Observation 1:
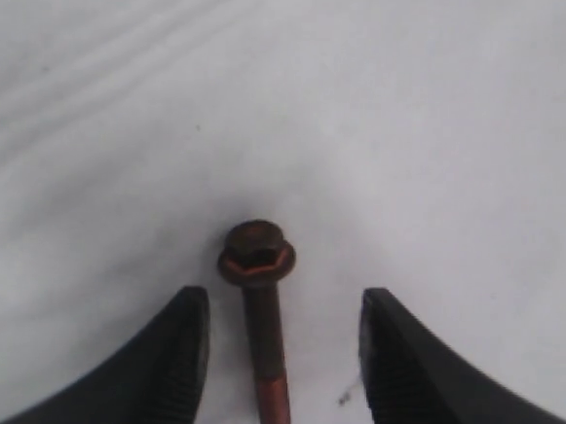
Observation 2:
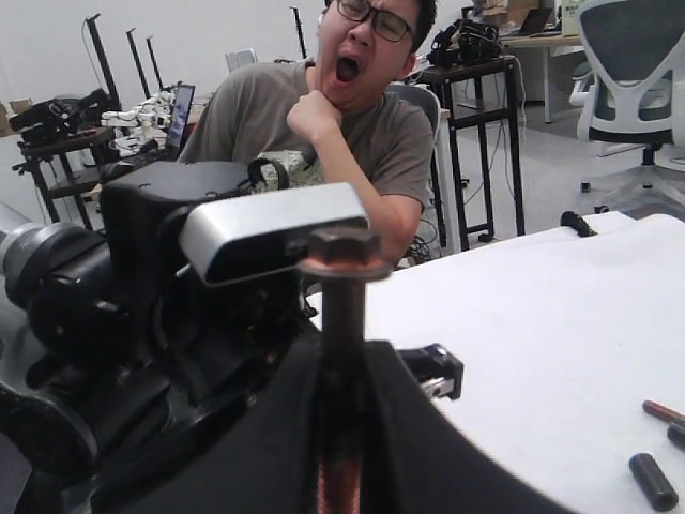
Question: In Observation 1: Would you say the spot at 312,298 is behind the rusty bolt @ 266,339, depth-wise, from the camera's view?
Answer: Yes

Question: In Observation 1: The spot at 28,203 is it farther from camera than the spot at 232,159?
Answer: No

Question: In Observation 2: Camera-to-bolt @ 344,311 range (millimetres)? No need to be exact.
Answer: I'd say 107mm.

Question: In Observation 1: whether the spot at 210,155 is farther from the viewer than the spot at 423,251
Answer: No

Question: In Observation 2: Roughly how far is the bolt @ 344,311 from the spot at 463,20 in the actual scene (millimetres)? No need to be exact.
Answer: Around 2107mm.

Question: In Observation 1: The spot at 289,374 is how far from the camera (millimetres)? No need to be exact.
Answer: The spot at 289,374 sits about 168mm away.

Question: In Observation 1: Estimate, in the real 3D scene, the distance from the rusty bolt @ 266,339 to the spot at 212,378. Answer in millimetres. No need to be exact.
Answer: 25mm

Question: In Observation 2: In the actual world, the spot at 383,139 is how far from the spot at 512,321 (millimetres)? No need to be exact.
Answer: Around 431mm, point to point.

